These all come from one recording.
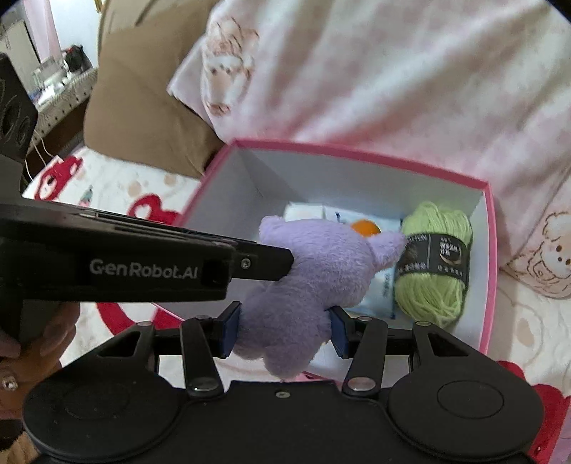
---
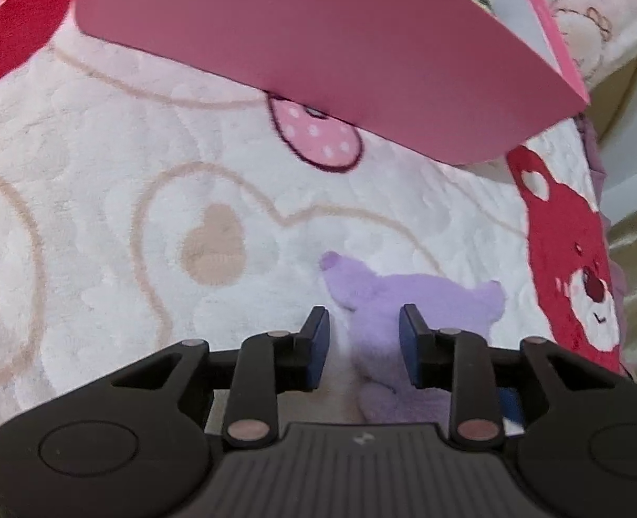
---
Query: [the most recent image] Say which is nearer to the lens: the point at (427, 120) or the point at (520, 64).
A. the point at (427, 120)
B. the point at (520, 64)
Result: B
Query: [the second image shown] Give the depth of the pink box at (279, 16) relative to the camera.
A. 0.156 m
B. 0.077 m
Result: A
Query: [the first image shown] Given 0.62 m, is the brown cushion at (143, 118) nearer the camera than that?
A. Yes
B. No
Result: A
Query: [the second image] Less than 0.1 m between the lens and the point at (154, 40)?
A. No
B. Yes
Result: A
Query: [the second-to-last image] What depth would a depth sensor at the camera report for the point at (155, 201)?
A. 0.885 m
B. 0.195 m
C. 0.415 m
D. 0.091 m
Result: C
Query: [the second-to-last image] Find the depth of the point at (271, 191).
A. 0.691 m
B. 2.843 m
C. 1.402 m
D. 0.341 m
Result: D
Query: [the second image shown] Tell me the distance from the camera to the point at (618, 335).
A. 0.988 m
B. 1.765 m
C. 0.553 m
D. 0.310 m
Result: D
